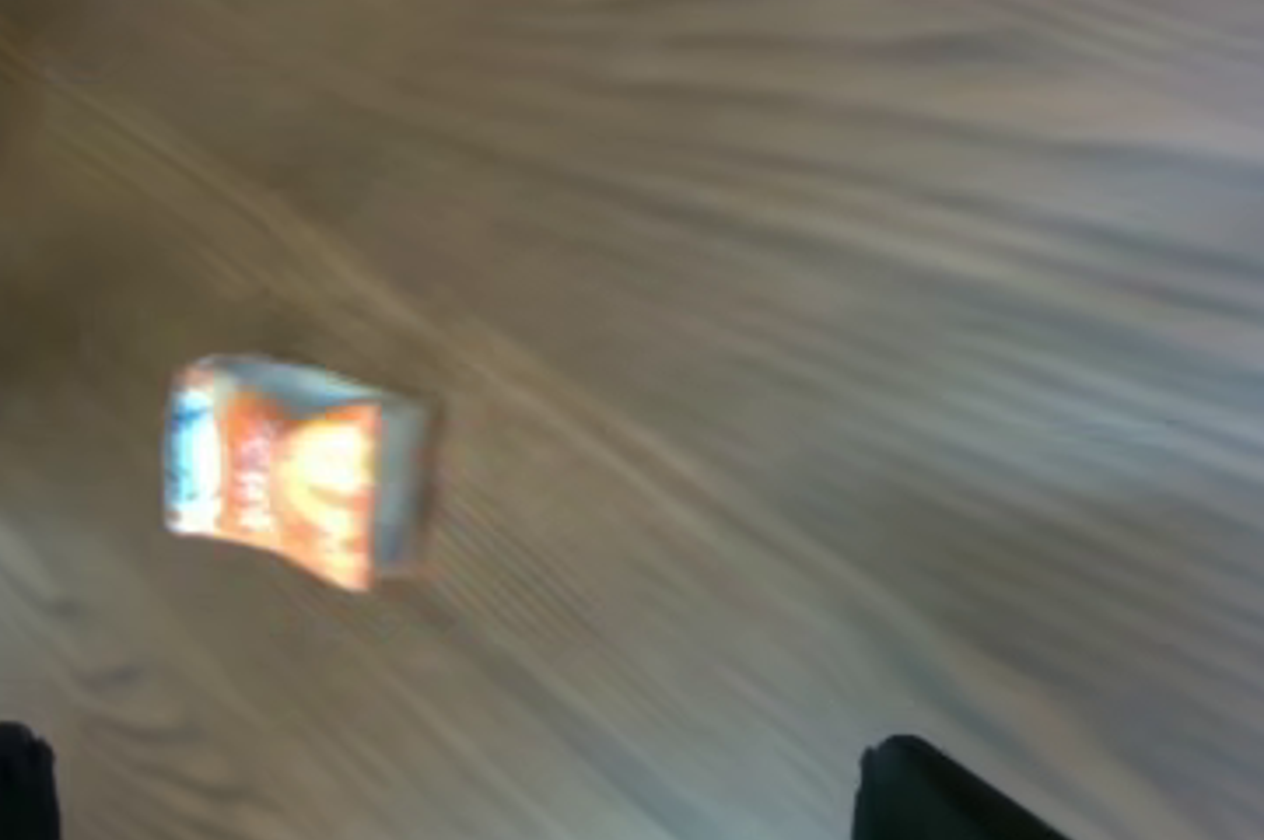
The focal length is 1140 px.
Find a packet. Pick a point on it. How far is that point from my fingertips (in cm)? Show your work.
Where the fingertips would meet: at (481, 790), depth ~ 9.5 cm
Packet: at (295, 446), depth ~ 30.7 cm
Ahead = object depth - fingertip depth = 30.7 - 9.5 = 21.2 cm
Right of the fingertips ~ -5.0 cm
Down from the fingertips ~ -1.5 cm
Straight-line distance = sqrt(ahead**2 + right**2 + down**2) = sqrt(21.2**2 + (-5.0)**2 + (-1.5)**2) = 21.8 cm
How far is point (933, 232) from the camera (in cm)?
25.2
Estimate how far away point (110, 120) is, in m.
0.401
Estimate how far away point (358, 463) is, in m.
0.297
